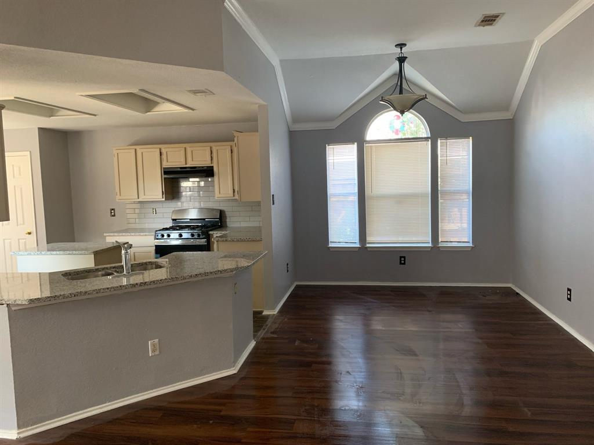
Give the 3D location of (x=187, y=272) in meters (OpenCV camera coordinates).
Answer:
(-0.77, 0.35, 2.86)

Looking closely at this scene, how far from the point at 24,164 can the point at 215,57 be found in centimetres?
403

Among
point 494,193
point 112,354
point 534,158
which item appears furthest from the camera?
point 494,193

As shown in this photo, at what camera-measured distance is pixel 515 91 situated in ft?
16.8

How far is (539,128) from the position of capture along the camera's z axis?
14.9 ft

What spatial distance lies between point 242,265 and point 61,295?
3.95ft

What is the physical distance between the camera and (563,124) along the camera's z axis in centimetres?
394

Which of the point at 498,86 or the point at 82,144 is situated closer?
the point at 498,86

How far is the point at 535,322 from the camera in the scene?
168 inches

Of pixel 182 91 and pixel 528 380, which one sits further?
pixel 182 91

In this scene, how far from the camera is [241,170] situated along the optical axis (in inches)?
198

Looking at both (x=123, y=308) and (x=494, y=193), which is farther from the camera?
(x=494, y=193)

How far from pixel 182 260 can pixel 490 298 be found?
392 centimetres

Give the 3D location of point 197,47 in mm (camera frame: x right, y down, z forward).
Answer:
(-745, -1315, 3047)

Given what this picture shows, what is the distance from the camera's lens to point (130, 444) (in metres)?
2.37

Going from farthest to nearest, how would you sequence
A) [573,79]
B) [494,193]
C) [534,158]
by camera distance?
[494,193] → [534,158] → [573,79]

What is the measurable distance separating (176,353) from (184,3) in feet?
8.43

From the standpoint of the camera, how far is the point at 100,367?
106 inches

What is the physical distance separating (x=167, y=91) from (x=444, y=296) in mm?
4123

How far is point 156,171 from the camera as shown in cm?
561

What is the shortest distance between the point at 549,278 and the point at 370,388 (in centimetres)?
271

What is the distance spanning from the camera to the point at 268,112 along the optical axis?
4.59m

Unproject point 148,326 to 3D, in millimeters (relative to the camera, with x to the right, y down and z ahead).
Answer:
(-1046, 735, 2869)
